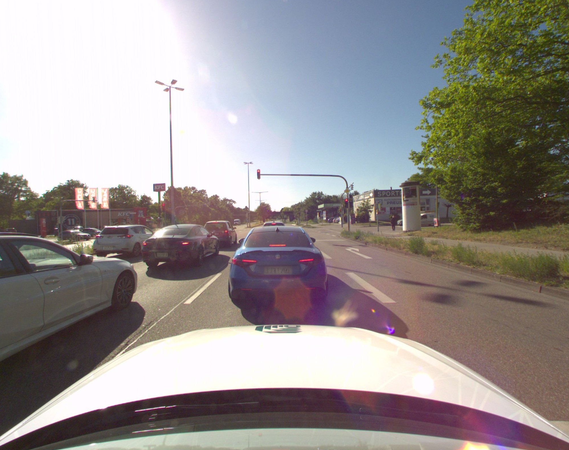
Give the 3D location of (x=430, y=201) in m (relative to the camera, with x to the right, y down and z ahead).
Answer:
(28.74, -4.55, 56.00)

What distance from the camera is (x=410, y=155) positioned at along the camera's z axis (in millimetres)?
25726

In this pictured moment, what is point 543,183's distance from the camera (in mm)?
13734

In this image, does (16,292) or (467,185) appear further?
(467,185)

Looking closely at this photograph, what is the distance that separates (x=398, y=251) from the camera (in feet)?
41.9

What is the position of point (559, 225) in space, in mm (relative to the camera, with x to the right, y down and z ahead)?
(11172, 5, 11770)

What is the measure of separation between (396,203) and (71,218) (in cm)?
7381

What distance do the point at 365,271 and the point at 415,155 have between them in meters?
20.8

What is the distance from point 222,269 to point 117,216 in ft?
248

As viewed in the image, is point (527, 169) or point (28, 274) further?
point (527, 169)

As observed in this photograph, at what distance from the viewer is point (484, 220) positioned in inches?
591

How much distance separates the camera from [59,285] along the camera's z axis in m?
3.37

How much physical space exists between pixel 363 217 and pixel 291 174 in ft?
110

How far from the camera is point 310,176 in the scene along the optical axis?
980 inches

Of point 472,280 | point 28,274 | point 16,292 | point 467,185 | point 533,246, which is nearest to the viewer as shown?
point 16,292

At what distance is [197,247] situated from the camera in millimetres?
9138

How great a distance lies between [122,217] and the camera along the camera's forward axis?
72.2 m

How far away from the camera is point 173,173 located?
1007 inches

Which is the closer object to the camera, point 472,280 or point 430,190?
point 472,280

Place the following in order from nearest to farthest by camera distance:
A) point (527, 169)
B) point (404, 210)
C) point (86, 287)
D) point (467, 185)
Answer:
point (86, 287), point (527, 169), point (467, 185), point (404, 210)

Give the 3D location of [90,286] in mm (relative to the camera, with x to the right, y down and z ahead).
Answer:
(-2850, 892, 3978)

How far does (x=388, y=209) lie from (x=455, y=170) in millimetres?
40930

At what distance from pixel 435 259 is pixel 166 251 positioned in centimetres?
899
